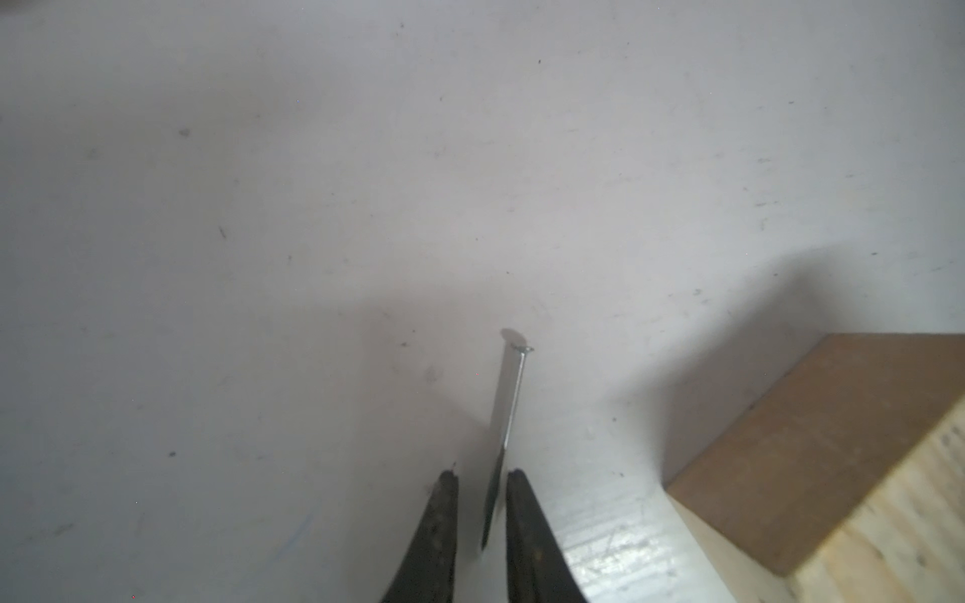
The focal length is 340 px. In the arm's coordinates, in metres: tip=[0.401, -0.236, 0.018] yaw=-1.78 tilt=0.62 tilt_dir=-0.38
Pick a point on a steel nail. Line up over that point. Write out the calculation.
Steel nail: pixel (514, 404)
Going straight down, the gripper lands at: (478, 478)
Error right in the picture: about 0.011 m
Error up in the picture: about 0.021 m
Picture right, in the arm's axes = (cos(yaw), sin(yaw)) = (cos(-1.78), sin(-1.78)) = (-0.208, -0.978)
Picture up, in the arm's axes = (-sin(yaw), cos(yaw)) = (0.978, -0.208)
Move = error right * picture right + error up * picture up = 0.011 * (-0.208, -0.978) + 0.021 * (0.978, -0.208) = (0.018, -0.015) m
Goal = tip + move = (0.401, -0.236) + (0.018, -0.015) = (0.419, -0.251) m
Distance to move = sqrt(0.018^2 + (-0.015)^2) = 0.023 m
Lined up already (within 0.02 m)? 0.023 >= 0.02, so no
